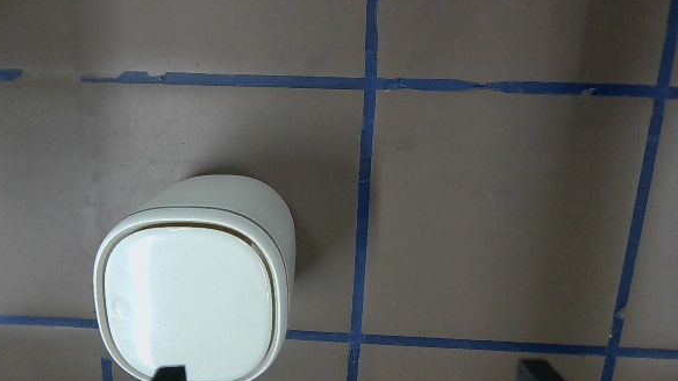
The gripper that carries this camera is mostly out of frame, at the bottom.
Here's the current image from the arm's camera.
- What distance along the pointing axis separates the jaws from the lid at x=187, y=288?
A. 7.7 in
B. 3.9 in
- A.
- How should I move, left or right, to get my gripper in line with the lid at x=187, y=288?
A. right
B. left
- B.
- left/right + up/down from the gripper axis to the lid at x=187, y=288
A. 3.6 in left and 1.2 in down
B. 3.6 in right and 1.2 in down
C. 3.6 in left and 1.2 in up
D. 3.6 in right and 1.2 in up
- A.
